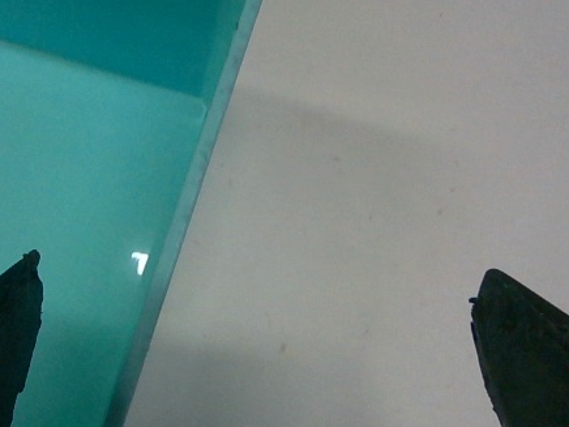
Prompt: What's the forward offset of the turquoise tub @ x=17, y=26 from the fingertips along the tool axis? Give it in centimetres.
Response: 14 centimetres.

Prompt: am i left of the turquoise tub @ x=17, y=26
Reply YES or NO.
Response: NO.

